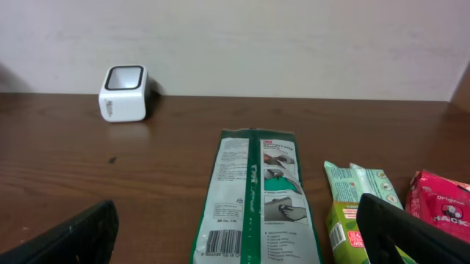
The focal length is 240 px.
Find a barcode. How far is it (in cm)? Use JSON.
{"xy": [224, 240], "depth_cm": 25.2}
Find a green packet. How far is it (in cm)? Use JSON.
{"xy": [355, 180], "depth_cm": 31.9}
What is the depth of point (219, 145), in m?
0.417
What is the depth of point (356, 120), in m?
0.525
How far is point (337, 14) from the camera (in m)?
0.520
